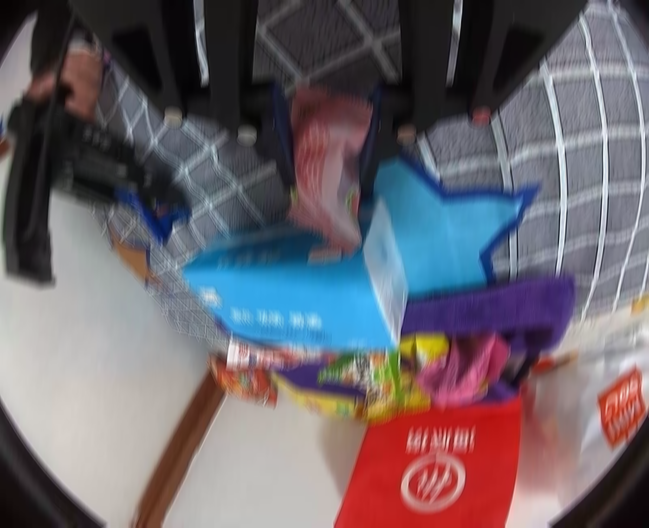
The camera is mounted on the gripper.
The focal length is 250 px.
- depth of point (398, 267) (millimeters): 164
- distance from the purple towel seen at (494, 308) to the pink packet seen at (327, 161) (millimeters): 144
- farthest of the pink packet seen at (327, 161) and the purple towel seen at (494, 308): purple towel
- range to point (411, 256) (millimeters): 167
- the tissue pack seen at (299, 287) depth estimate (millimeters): 132
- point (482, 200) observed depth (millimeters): 125
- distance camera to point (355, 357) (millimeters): 184
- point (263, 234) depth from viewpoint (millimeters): 170
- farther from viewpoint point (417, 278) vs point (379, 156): point (417, 278)
